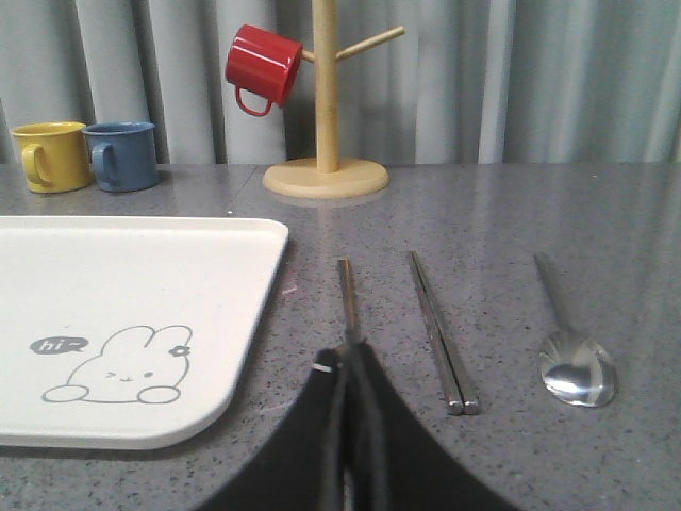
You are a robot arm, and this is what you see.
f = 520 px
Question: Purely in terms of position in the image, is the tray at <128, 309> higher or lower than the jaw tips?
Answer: In the image, the tray at <128, 309> appears higher than the jaw tips.

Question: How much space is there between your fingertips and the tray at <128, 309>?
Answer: Measured at the fingertips, my distance to the tray at <128, 309> is 0.262 metres.

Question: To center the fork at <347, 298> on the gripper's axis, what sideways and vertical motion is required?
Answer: In the tool frame, pointing the fingers straight at the fork at <347, 298> calls for a shift of 0.002 metres right and 0.087 metres down.

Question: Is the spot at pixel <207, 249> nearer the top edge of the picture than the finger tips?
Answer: Yes.

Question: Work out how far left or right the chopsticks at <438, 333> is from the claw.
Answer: Measured sideways from the fingers, the position of the chopsticks at <438, 333> is 0.055 metres right.

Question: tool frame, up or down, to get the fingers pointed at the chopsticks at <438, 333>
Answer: In gripper coordinates, pointing straight at the chopsticks at <438, 333> requires the gripper to move down.

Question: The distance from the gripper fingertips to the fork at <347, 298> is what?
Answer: The fork at <347, 298> is located 0.234 metres from the end effector's fingertips.

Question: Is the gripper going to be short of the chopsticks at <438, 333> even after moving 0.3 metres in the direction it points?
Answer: No.

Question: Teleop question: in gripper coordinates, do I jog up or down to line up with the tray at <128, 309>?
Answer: In the gripper's own frame, the vertical direction toward the tray at <128, 309> is down.

